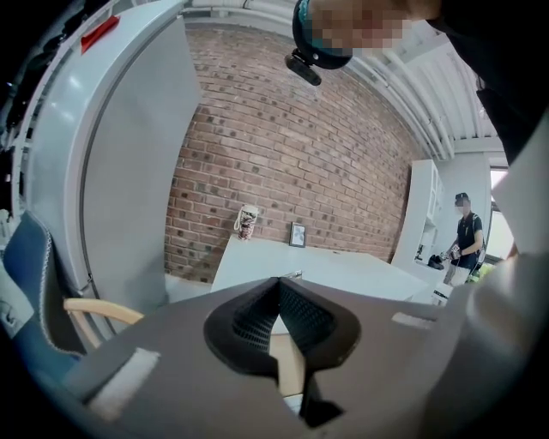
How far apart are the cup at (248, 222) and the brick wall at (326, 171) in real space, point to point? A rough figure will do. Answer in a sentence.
The straight-line distance between the cup at (248, 222) and the brick wall at (326, 171) is 613 mm.
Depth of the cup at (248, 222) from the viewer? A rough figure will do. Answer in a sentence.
The z-distance from the camera to the cup at (248, 222) is 634 mm.
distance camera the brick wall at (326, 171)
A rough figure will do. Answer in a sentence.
The camera is separated from the brick wall at (326, 171) by 821 mm.
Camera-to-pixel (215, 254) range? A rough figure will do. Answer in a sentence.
The distance between the camera and pixel (215, 254) comes out to 729 mm.
